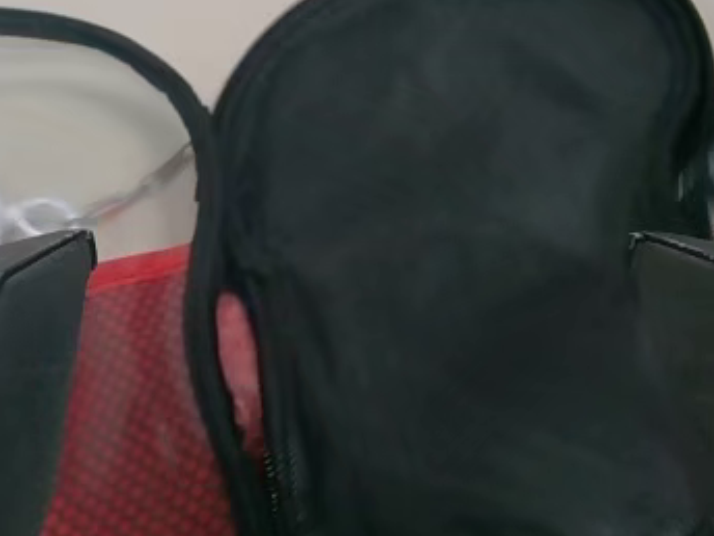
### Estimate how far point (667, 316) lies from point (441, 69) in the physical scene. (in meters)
about 0.211 m

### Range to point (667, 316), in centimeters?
about 9.9 cm

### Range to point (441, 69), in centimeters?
about 29.5 cm

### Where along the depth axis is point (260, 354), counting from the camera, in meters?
about 0.228 m

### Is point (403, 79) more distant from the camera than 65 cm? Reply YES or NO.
NO

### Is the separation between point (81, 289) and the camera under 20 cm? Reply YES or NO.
YES

